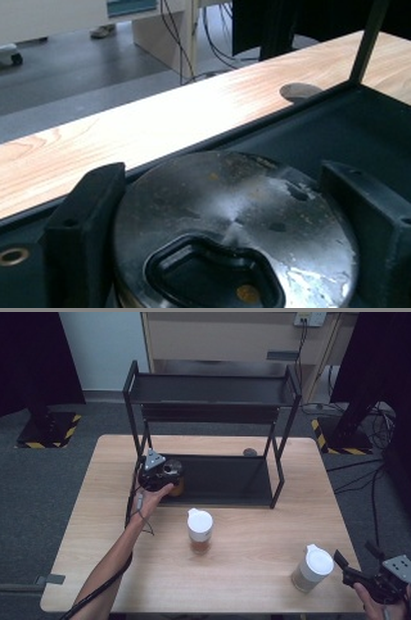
Give me the direct distance from the scuffed metal lid located at 234,240 to the surface at 150,75.
[A] 181 cm
[B] 1563 cm
[C] 371 cm
[D] 761 cm
[A]
Is the gap between the camera and the surface at 96,132 smaller than 20 cm?
[A] No
[B] Yes
[A]
what's the real distance the surface at 197,284 to the surface at 153,122
[A] 44 cm
[B] 30 cm
[B]
Along the viewing direction, how far away is the scuffed metal lid located at 234,240?
[A] 4 cm
[B] 7 cm
[C] 1 cm
[D] 2 cm
[B]
What's the length of the vector from the surface at 96,132 to the surface at 127,109?
[A] 2 cm
[B] 5 cm
[B]
Estimate the distance from the camera to the surface at 197,284.
[A] 6 cm
[B] 3 cm
[A]
Estimate the extra distance from the camera to the surface at 150,75 compared with the surface at 127,109.
[A] 36 cm
[B] 142 cm
[C] 72 cm
[B]
How far does the surface at 346,203 lie from the point of view of this shot?
[A] 14 cm
[B] 5 cm
[C] 9 cm
[C]
